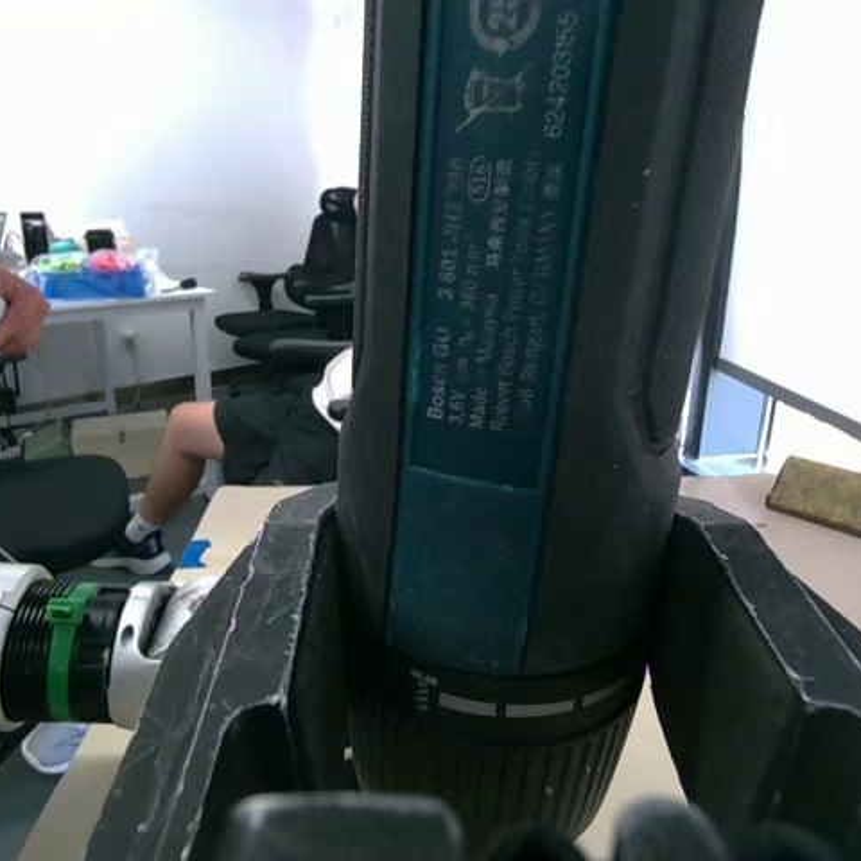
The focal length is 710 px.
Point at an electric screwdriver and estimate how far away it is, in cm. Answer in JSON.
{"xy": [551, 142], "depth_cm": 5.7}
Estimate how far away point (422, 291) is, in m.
0.06
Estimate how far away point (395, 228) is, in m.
0.06
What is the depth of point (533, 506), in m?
0.07
